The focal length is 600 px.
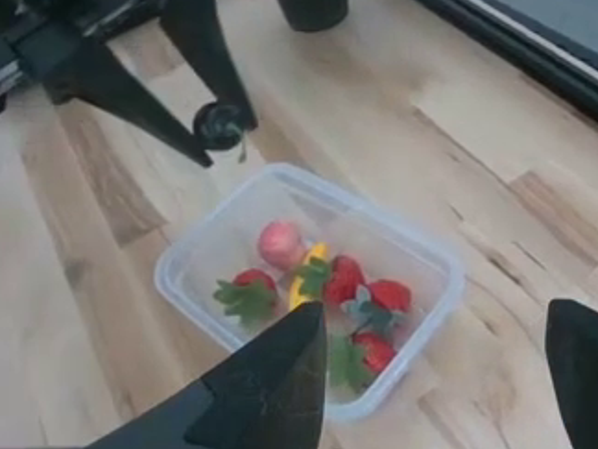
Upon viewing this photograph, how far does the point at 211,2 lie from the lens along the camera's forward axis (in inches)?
10.97

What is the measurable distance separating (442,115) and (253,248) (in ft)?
0.638

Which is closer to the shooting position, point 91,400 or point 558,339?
point 558,339

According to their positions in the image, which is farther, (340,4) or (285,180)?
(340,4)

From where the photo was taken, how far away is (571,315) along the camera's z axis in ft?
0.301

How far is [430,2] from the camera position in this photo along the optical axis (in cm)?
58.4

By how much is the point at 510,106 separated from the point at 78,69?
34.7 cm

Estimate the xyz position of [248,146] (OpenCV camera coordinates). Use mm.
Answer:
(-41, -66, 523)

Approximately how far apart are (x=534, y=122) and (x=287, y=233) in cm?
22.0

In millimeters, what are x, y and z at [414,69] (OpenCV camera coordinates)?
(106, -141, 535)

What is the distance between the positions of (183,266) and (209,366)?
0.067m

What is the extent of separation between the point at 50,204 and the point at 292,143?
20.9cm

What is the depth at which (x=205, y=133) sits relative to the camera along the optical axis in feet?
0.947

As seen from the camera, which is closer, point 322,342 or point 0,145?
point 322,342

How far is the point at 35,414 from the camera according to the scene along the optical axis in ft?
1.346

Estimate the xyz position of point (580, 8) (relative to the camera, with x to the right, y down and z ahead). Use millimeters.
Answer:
(973, -750, 1953)

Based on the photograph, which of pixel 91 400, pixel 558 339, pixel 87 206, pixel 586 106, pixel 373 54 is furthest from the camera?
pixel 373 54

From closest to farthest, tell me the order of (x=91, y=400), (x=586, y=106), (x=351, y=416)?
(x=351, y=416) < (x=91, y=400) < (x=586, y=106)

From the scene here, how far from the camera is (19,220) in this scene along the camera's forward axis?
529 millimetres

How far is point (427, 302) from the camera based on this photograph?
0.386 metres

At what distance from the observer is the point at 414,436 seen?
33.8 centimetres

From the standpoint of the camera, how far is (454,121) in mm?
484

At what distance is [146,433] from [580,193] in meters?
0.411
